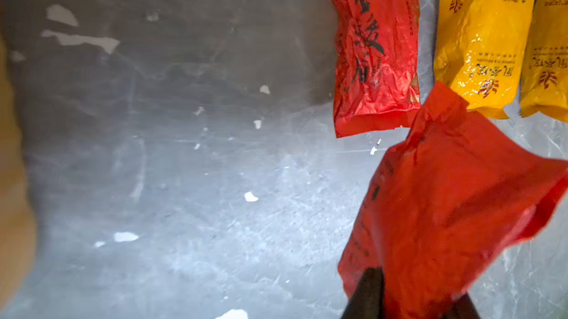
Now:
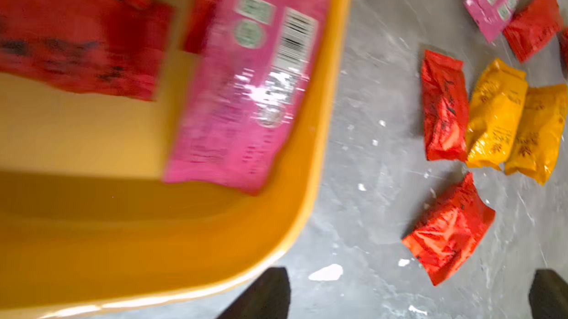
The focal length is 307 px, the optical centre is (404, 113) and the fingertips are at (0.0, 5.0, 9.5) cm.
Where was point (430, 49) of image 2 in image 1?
out of view
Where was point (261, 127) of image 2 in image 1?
out of view
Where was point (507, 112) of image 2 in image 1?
[500, 23]
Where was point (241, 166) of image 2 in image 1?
out of view
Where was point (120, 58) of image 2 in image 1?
out of view
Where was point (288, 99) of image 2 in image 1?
out of view
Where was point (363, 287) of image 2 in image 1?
out of view
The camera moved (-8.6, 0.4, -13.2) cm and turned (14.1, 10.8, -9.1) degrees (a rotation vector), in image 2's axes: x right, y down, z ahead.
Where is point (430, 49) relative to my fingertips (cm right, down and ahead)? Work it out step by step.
Same point in image 1: out of view, so can't triangulate
Estimated depth ≈ 31.6 cm
Right of the camera ≈ 2.7 cm
Down from the camera ≈ -6.2 cm
From the fingertips = (right, down, depth) - fingertips = (2.7, -6.2, 31.6) - (0.0, 5.0, 9.5) = (2.7, -11.2, 22.1) cm
Would the fingertips close on that exact spot? no
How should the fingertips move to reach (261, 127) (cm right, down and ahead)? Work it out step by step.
Same point in image 1: out of view, so can't triangulate
Estimated depth ≈ 17.9 cm
Right of the camera = (x - centre x) * depth / focal length = (261 - 404) * 17.9 / 307 = -8.3 cm
Down from the camera = (y - centre y) * depth / focal length = (127 - 113) * 17.9 / 307 = 0.8 cm
From the fingertips = (right, down, depth) - fingertips = (-8.3, 0.8, 17.9) - (0.0, 5.0, 9.5) = (-8.3, -4.2, 8.4) cm
Would the fingertips close on that exact spot? no
